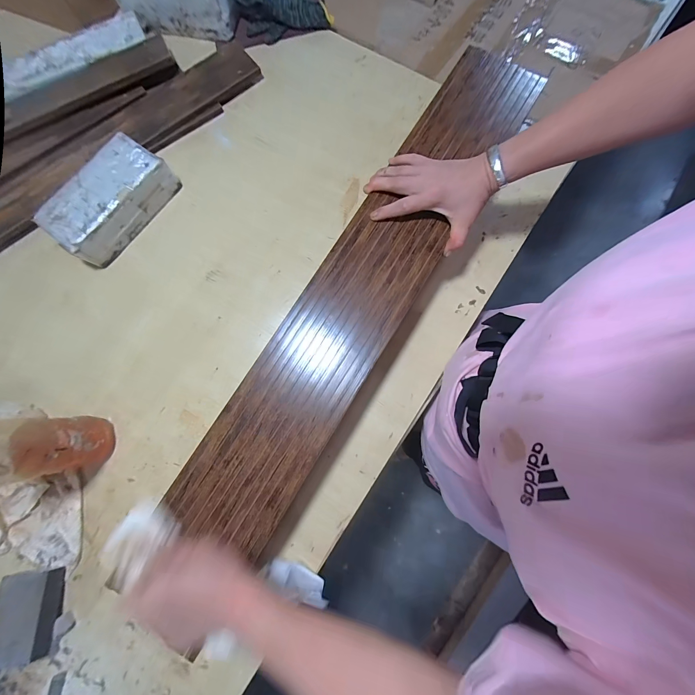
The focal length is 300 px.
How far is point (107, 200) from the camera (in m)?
0.469
